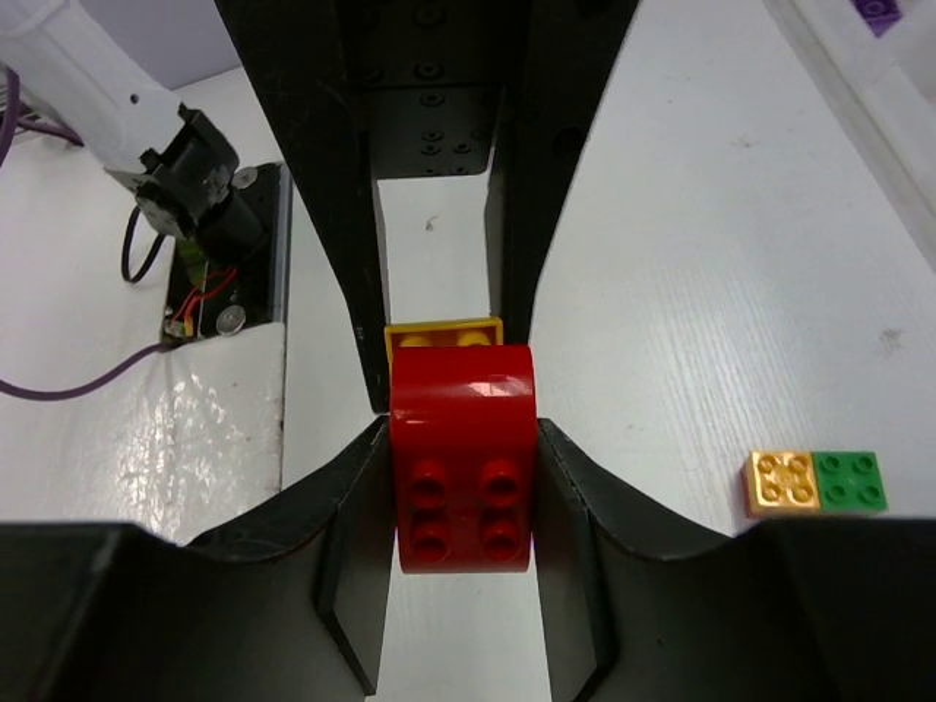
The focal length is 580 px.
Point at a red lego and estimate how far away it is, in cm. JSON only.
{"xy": [462, 401], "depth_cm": 12.5}
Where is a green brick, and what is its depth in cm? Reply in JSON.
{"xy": [850, 483], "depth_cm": 30.7}
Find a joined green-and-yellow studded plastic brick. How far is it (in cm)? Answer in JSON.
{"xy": [784, 481], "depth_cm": 31.6}
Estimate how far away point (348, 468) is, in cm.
10.5
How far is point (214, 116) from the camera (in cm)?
67.4
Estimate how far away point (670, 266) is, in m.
0.44
